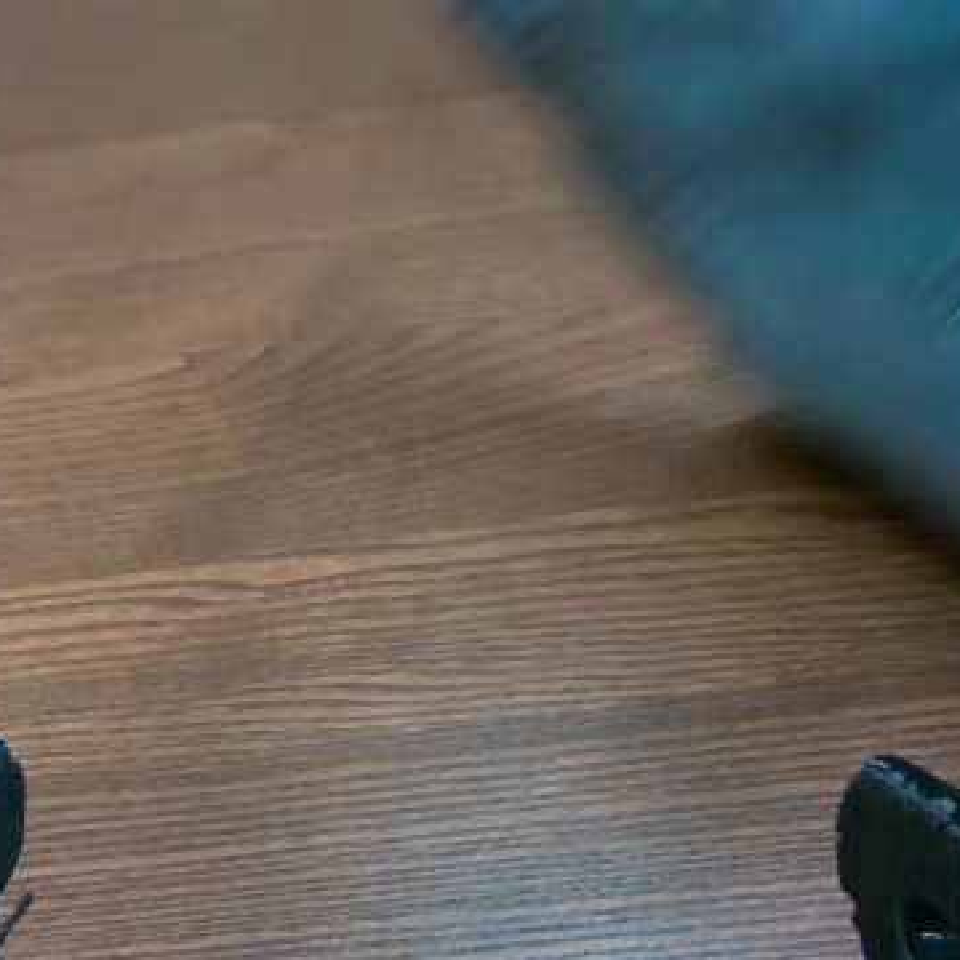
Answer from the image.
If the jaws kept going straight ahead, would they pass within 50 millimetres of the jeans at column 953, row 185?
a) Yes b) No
b
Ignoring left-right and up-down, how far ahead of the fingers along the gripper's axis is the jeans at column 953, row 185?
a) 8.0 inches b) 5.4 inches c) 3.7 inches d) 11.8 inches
b
